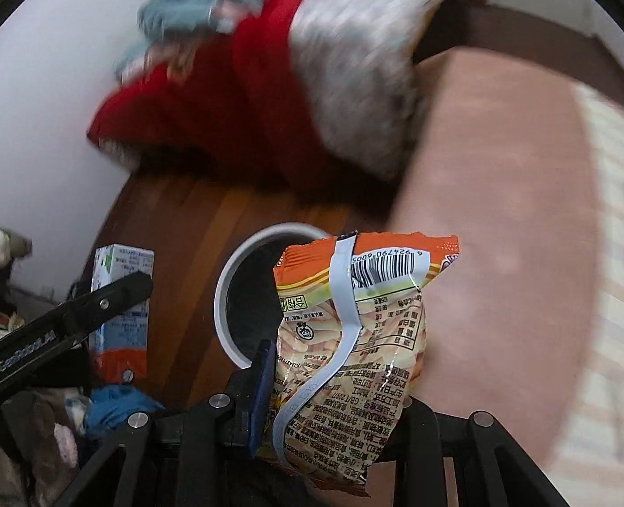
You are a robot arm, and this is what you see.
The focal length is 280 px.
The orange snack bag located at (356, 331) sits 8.8 cm from the camera.
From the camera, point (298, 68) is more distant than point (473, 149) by 22.5 cm.
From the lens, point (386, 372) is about 7.6 cm away.
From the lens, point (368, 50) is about 33.8 cm away.
